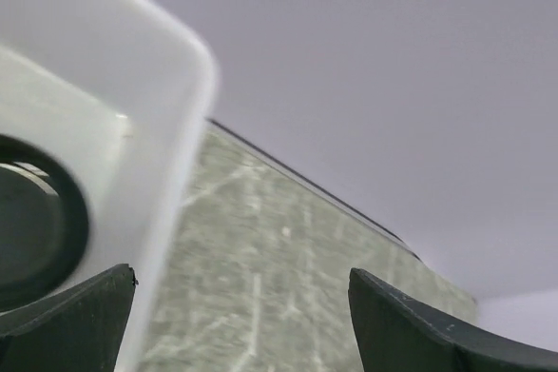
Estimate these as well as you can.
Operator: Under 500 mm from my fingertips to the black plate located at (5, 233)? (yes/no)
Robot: Yes
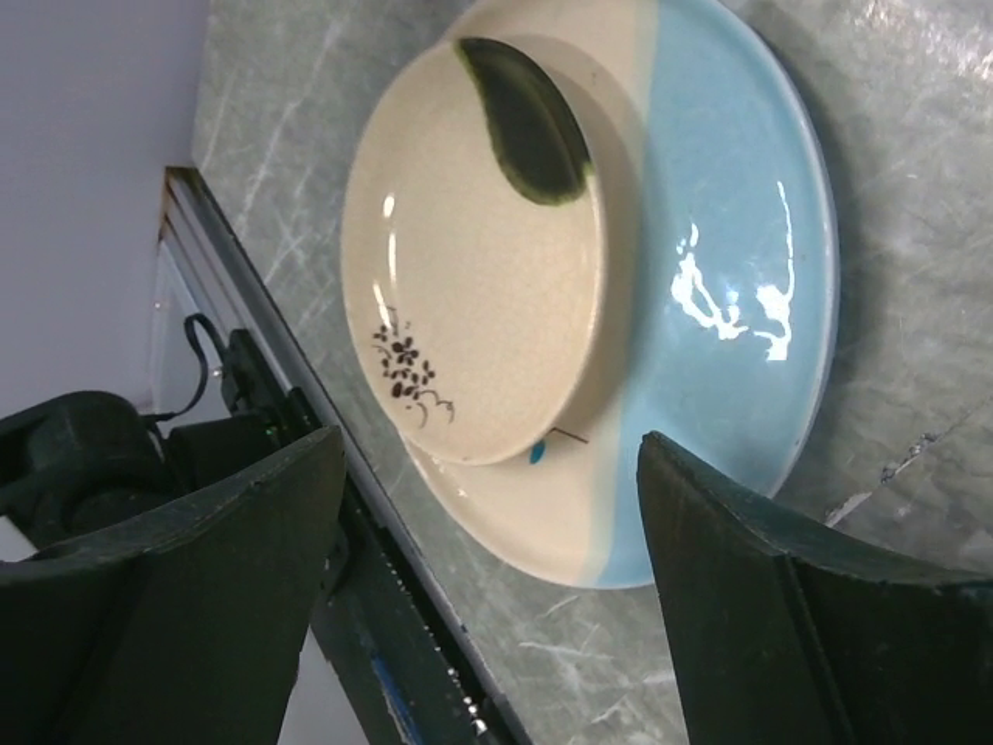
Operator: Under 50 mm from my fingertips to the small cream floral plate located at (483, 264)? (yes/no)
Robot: No
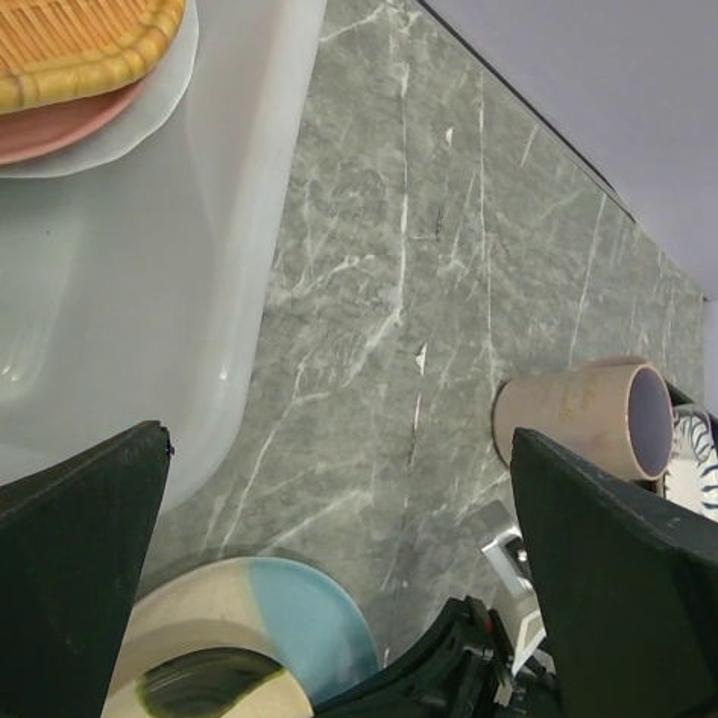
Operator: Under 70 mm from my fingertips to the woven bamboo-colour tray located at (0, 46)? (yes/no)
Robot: No
